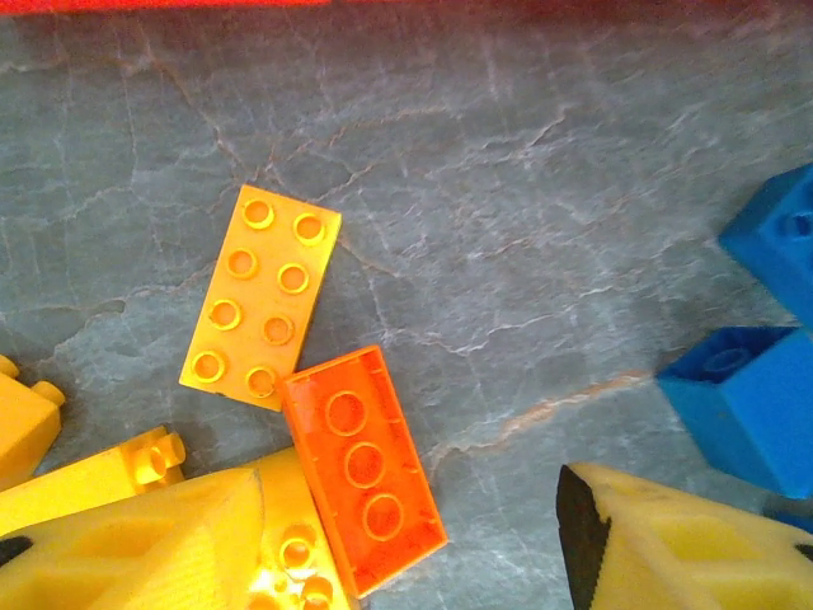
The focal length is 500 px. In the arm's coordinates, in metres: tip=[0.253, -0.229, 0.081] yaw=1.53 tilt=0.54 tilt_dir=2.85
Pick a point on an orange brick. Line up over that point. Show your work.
Orange brick: pixel (353, 444)
Going straight down, the gripper lands at: (380, 435)
Error right in the picture ≈ -0.008 m
Error up in the picture ≈ -0.001 m
Picture right, in the arm's axes = (cos(yaw), sin(yaw)) = (cos(1.53), sin(1.53)) = (0.041, 0.999)
Picture up, in the arm's axes = (-sin(yaw), cos(yaw)) = (-0.999, 0.041)
Move = error right × picture right + error up × picture up = -0.008 × (0.041, 0.999) + (-0.001) × (-0.999, 0.041) = (0.001, -0.008) m
New position = tip + move = (0.253, -0.229) + (0.001, -0.008) = (0.254, -0.237) m
Length of the move = √(0.001² + (-0.008)²) = 0.008 m
Lined up before moving (within 0.02 m)? 0.008 < 0.02, so yes
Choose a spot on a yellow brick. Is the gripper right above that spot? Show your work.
Yellow brick: pixel (142, 464)
Going straight down, the gripper lands at: (380, 435)
Error right in the picture ≈ -0.063 m
Error up in the picture ≈ -0.003 m
Picture right, in the arm's axes = (cos(yaw), sin(yaw)) = (cos(1.53), sin(1.53)) = (0.041, 0.999)
Picture up, in the arm's axes = (-sin(yaw), cos(yaw)) = (-0.999, 0.041)
Move = error right × picture right + error up × picture up = -0.063 × (0.041, 0.999) + (-0.003) × (-0.999, 0.041) = (0.000, -0.063) m
New position = tip + move = (0.253, -0.229) + (0.000, -0.063) = (0.253, -0.292) m
Length of the move = √(0.000² + (-0.063)²) = 0.063 m
Lined up (within 0.02 m)? 0.063 ≥ 0.02, so no
